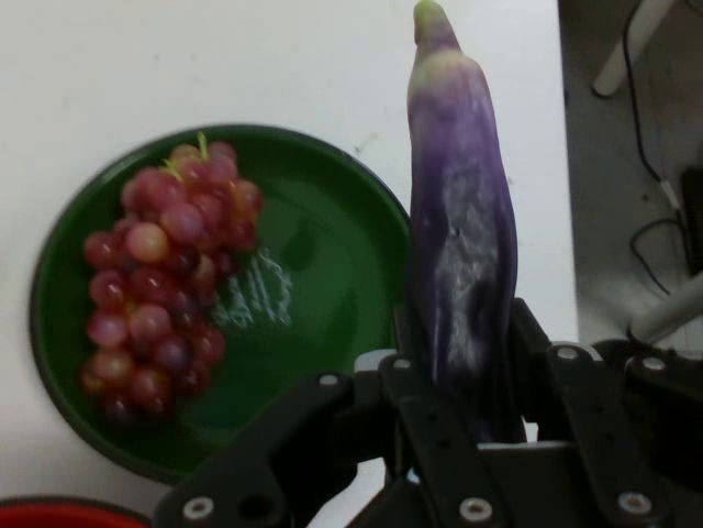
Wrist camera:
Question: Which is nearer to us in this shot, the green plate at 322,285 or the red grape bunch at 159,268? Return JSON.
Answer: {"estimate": "red grape bunch"}

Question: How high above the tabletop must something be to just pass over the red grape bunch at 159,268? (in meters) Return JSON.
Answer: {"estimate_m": 0.072}

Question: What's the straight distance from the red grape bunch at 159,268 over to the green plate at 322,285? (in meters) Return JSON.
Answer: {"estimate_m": 0.106}

